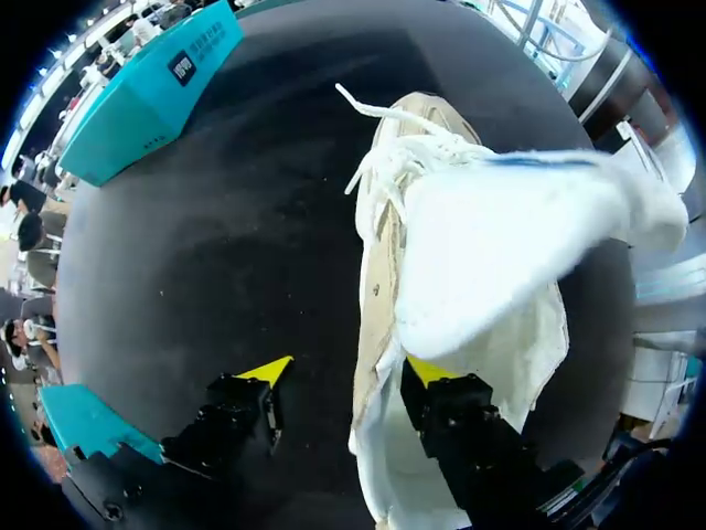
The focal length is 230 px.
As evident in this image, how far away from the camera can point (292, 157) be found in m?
0.19

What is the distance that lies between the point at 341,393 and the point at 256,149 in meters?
0.24

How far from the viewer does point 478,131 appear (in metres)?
0.19

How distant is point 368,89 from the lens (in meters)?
0.21

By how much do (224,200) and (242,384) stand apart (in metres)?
0.18

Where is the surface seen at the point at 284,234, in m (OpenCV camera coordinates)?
(-0.054, -0.029, 0.181)

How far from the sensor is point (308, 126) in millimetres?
201

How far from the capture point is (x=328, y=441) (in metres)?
0.15

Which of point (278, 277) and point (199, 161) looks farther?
point (199, 161)

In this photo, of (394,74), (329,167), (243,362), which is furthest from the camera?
(394,74)

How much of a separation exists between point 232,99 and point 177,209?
0.556 ft

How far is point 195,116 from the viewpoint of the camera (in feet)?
0.74

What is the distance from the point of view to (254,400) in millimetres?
67

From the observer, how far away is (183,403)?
16.1 centimetres

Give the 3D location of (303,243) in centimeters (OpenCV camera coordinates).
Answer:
(-3.7, -2.1, 17.9)

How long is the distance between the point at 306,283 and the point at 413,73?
284mm

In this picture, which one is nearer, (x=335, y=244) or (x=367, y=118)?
(x=335, y=244)

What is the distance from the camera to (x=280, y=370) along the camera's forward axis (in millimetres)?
92

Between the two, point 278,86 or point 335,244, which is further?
point 278,86

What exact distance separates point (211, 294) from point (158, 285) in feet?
0.27

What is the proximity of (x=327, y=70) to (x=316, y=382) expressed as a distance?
13.75 inches

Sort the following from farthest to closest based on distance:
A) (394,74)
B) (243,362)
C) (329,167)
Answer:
(394,74), (329,167), (243,362)

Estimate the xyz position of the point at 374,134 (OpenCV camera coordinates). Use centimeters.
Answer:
(2.2, -12.8, 19.3)
